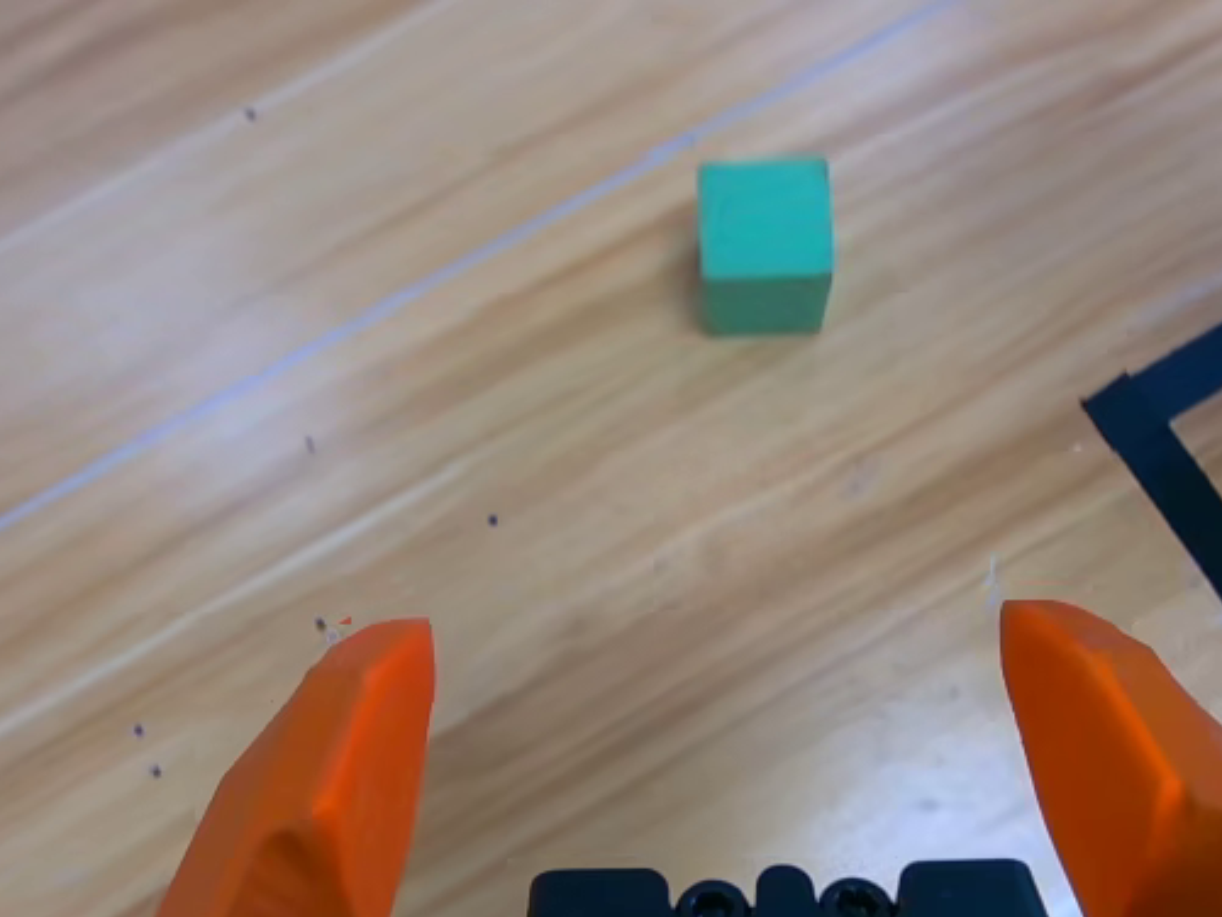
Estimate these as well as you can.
Filling the blank in 'the tape rectangle is to the ___ of the green cube located at (764, 245)', which word makes it false, left or right?
left

When the green cube located at (764, 245) and the tape rectangle are slid together sideways, which edge of the green cube located at (764, 245) makes contact, right or left?
right

